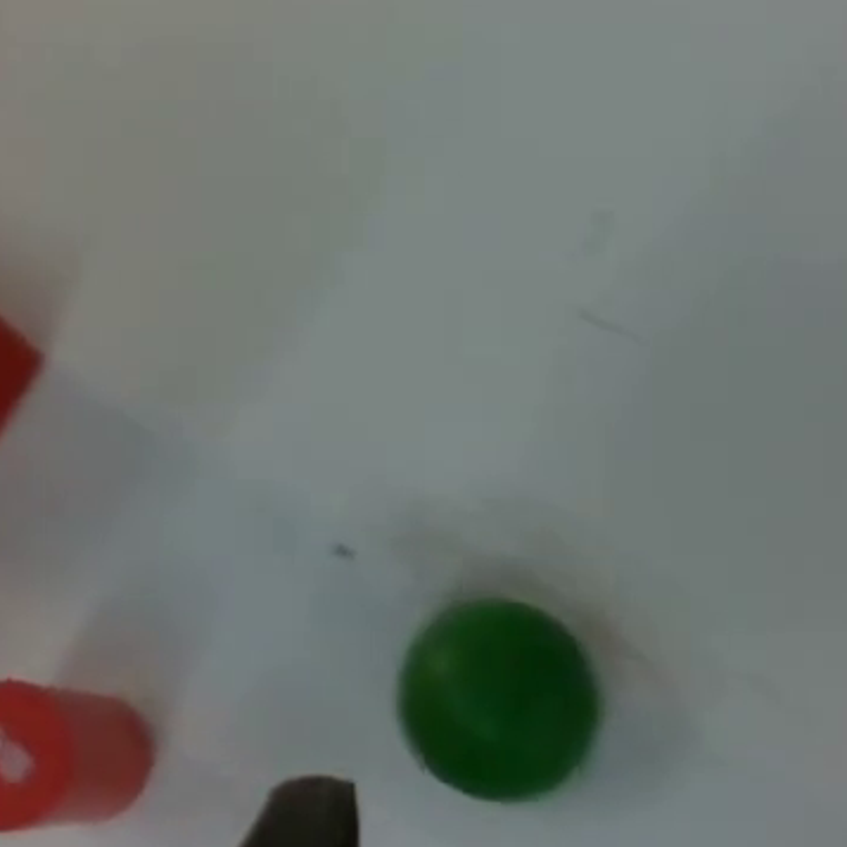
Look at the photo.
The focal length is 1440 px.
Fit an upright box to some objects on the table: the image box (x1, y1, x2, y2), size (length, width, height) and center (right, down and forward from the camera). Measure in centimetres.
1. green ball: [399, 598, 600, 802]; [4.1, 4.1, 3.8]; [1.7, 6.3, 31.9] cm

